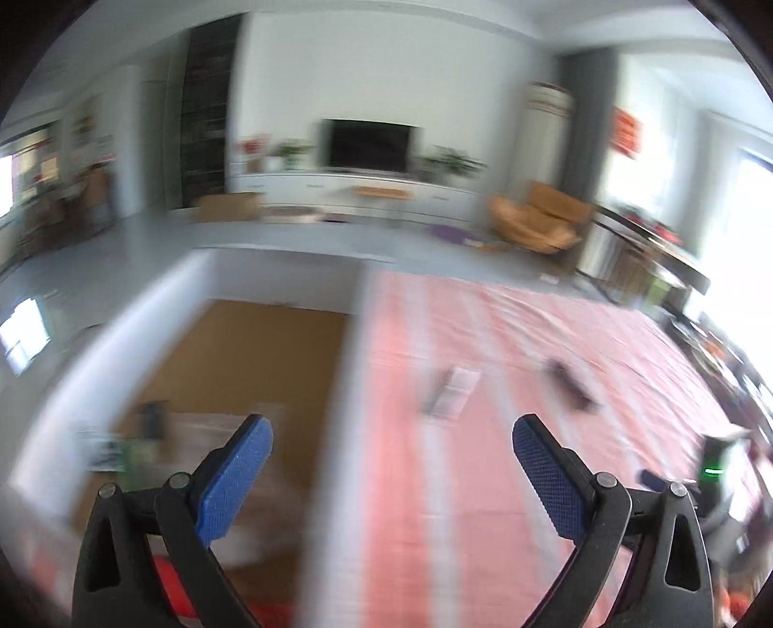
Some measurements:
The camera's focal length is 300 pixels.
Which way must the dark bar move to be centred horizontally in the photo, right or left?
Left
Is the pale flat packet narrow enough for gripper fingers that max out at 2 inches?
Yes
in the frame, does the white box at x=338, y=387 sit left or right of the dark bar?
Left
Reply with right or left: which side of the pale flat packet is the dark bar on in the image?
Right
